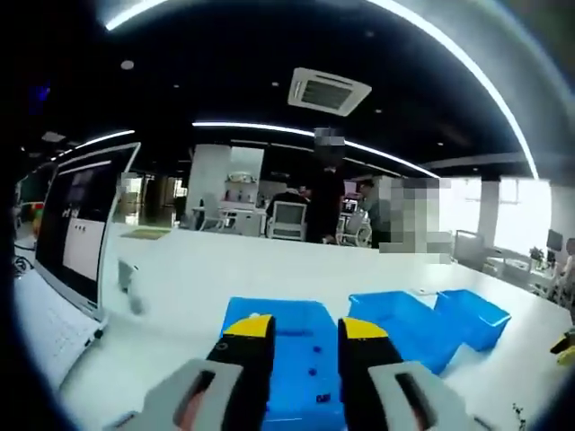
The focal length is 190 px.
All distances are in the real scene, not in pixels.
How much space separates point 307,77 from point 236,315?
2353mm

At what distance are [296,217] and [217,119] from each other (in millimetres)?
2507

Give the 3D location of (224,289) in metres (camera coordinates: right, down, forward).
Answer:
(-0.151, 0.112, 0.342)

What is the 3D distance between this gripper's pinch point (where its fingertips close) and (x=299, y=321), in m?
0.135

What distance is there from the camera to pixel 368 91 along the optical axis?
168.6 centimetres

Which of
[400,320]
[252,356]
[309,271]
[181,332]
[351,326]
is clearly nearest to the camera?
[252,356]

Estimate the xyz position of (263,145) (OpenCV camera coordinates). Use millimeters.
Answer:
(-925, -2179, 4326)

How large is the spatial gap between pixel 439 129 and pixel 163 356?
3.693 metres

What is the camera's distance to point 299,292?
38.7 centimetres

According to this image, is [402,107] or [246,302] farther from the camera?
[402,107]

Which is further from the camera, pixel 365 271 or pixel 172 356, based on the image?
pixel 365 271

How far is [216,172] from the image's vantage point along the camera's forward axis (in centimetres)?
367.7

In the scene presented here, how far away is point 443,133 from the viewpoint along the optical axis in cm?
221.6

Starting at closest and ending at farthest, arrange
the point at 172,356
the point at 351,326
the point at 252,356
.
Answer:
the point at 252,356
the point at 351,326
the point at 172,356

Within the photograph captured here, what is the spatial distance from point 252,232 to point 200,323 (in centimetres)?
273.6

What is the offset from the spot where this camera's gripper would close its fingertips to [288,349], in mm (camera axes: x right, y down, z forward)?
(-12, 96, 80)

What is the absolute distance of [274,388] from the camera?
5.46 inches

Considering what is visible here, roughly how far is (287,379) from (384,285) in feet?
1.308

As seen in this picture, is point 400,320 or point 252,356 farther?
point 400,320

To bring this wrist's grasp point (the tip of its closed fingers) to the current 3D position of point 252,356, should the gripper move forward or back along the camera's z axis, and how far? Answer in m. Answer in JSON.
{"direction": "back", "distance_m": 0.055}

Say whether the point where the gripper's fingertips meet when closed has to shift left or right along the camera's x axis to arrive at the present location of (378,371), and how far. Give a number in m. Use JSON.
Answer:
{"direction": "right", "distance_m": 0.034}

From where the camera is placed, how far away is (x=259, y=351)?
0.241 ft

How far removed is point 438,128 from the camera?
7.045 feet

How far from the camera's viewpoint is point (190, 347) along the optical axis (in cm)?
17.0

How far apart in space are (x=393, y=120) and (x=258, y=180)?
9.334ft

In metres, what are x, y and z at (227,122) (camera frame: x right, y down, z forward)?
(-1.389, -2.105, 2.970)

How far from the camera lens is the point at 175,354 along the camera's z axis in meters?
0.149
